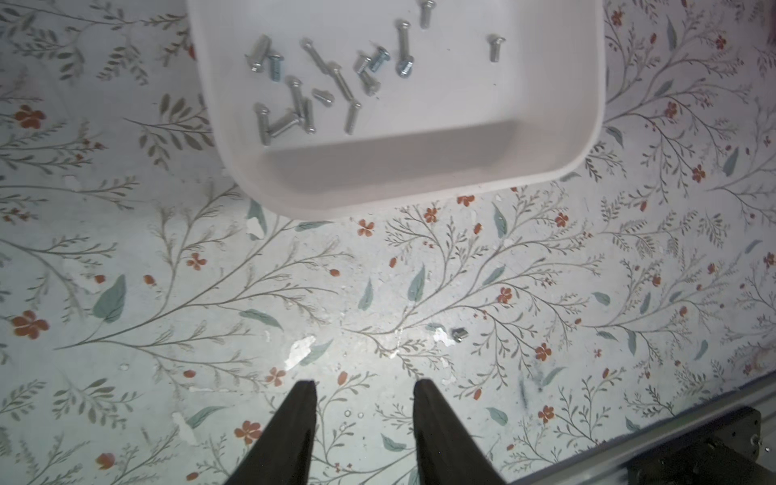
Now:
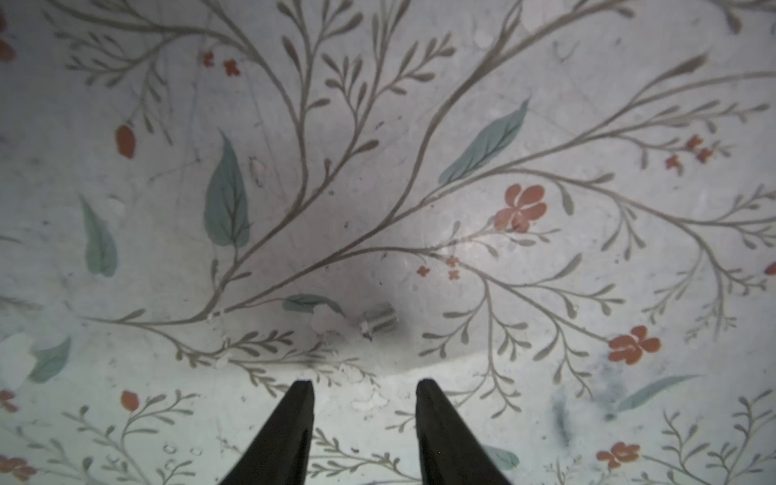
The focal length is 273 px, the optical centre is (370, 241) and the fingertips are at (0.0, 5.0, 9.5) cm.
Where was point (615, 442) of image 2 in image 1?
[544, 405]
